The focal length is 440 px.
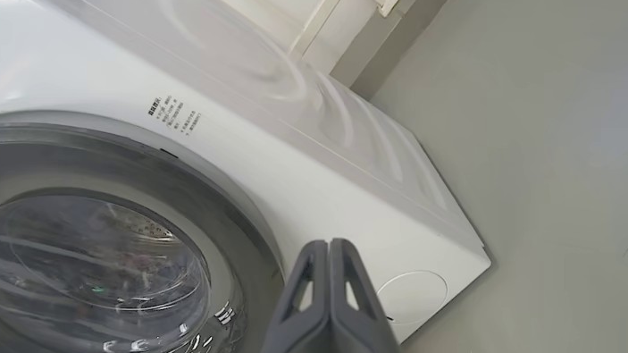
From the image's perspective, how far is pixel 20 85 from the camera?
361mm

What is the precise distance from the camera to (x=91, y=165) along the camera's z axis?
36.3cm

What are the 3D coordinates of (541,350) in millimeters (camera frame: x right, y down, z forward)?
(246, 188, 465)

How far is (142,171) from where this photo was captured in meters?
0.371

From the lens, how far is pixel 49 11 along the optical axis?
1.119 ft

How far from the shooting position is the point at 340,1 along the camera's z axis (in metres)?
1.105

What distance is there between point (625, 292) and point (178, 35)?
0.512 metres

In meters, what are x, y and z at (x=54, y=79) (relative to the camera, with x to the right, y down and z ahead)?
(-0.216, -0.081, 0.362)

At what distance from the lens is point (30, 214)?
43.1 cm

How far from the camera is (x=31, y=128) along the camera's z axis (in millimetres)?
348

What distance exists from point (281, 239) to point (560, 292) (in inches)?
12.24

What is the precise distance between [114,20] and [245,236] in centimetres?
23.0

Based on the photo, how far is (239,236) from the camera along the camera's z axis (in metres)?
0.427

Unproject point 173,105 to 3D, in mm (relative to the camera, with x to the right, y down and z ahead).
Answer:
(-123, -63, 388)

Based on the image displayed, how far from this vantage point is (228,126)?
406 mm

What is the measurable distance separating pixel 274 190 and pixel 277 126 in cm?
6.5

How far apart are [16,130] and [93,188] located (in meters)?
0.075

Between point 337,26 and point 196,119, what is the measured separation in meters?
0.807
